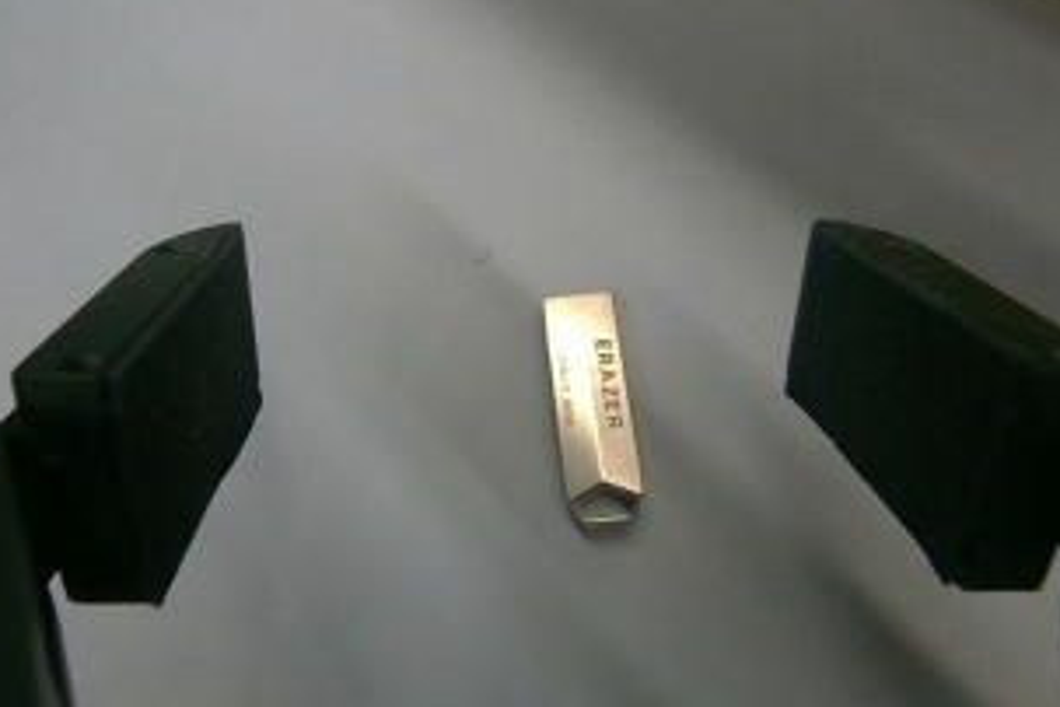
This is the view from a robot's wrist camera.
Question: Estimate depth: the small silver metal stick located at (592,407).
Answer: Around 122 mm.

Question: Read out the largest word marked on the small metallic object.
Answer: The largest word on it is "ERAZER".

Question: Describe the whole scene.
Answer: Two dark gripper jaws stand open on the left and right over a plain grey surface. Between them lies a small, shiny metallic object with lettering on it and an opening at its lower end. Soft shadows fall across the surface.

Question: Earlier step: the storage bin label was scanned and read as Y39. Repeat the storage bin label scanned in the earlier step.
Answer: The label was Y39.

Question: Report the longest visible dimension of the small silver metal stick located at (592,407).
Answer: Around 38 mm.

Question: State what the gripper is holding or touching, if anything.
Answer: The gripper isn't holding anything; its jaws are open.

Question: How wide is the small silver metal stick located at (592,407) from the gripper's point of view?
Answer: Around 11 mm.

